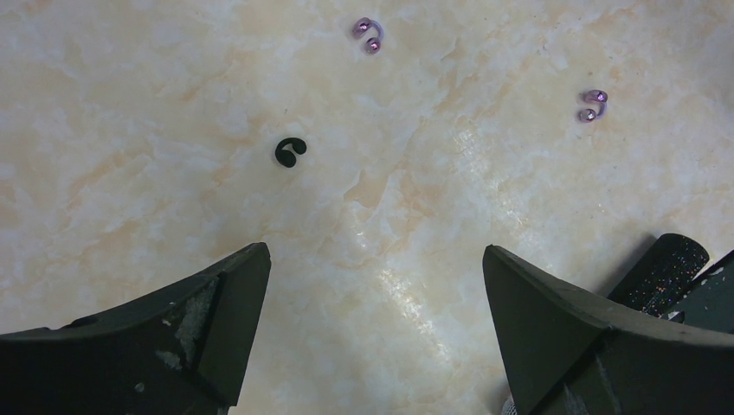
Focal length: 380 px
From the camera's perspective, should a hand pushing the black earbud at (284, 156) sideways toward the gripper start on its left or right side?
Left.

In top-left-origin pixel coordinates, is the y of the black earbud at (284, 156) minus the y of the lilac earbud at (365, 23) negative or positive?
Positive.

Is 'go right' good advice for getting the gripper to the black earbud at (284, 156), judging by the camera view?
No.

